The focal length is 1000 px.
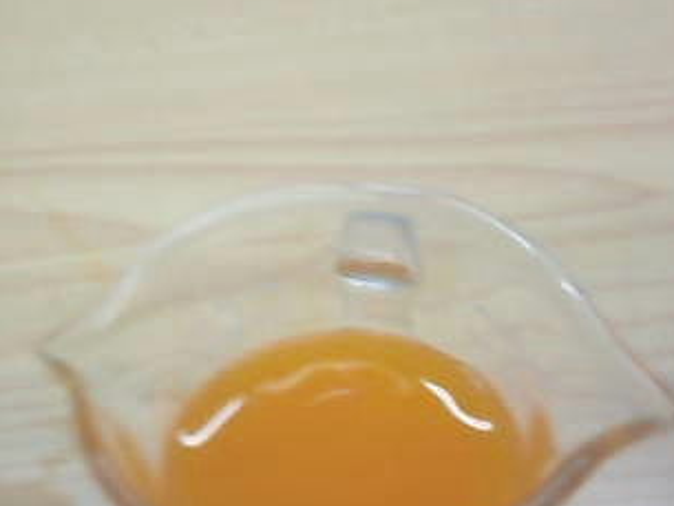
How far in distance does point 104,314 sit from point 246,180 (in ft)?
0.17

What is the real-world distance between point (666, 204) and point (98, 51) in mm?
160

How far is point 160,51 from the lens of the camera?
0.937 feet

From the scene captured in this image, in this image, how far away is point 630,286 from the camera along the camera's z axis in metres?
0.21

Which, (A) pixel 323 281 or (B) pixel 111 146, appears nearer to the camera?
(A) pixel 323 281

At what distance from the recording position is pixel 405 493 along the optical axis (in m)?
0.13

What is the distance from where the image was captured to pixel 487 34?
0.28 meters

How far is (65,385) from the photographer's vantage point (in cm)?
19.0

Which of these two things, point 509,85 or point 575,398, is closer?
point 575,398

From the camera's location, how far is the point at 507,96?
0.26 metres

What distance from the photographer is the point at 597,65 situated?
0.27 m

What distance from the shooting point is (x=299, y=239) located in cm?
22.3

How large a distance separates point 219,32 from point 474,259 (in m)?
0.12

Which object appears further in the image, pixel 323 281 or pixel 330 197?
pixel 330 197

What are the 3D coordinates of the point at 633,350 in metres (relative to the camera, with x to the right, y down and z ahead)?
(0.055, 0.018, 0.198)

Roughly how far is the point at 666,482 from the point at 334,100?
129 millimetres

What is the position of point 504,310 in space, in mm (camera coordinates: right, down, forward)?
(33, 11, 205)

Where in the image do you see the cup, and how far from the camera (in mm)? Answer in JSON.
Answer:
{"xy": [352, 456], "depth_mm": 132}
